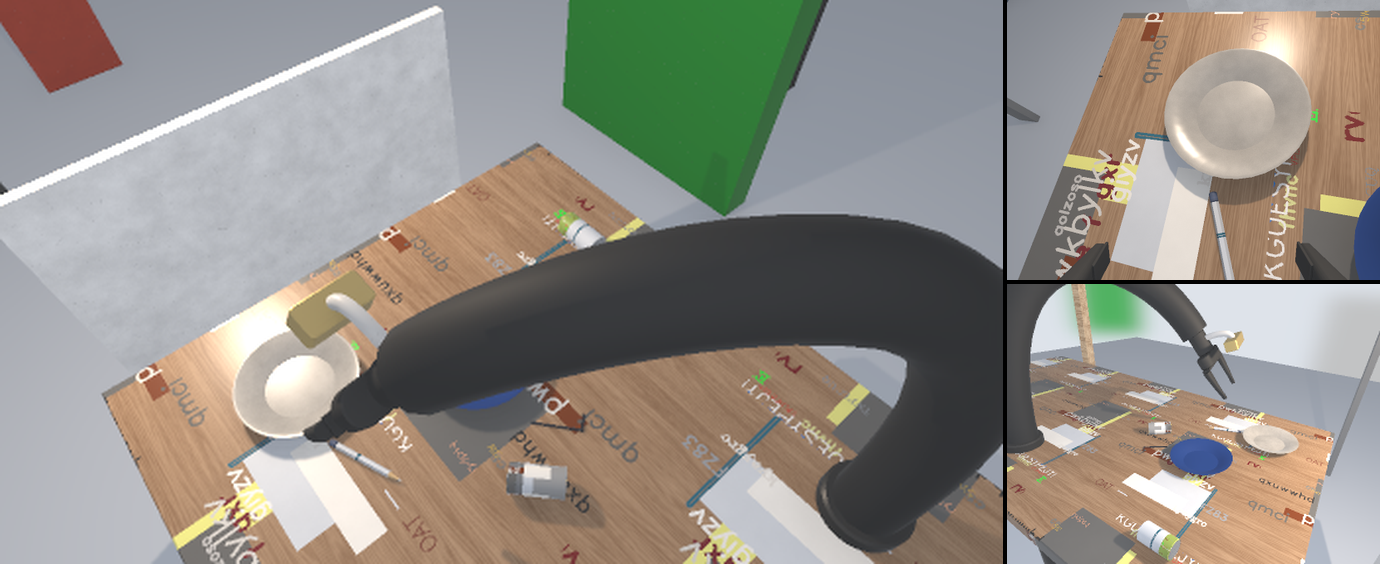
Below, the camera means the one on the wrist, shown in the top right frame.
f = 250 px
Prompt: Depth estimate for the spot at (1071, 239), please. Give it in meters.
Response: Depth: 0.261 meters.

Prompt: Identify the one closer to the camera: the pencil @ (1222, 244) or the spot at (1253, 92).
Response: It looks like the pencil @ (1222, 244) is nearer.

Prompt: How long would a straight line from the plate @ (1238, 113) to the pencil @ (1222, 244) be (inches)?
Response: Best guess: 5.1 inches.

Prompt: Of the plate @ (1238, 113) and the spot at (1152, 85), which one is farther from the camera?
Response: The spot at (1152, 85) is deeper.

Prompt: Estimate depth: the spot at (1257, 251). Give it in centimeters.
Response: 21.8 centimeters from the camera.

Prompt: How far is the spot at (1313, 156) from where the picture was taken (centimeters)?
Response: Approximately 23.5 centimeters.

